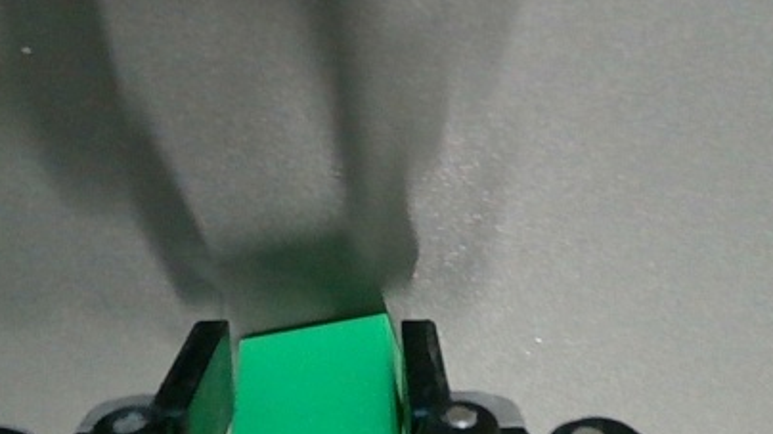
1. Report the depth value at the green cube.
roughly 140 mm
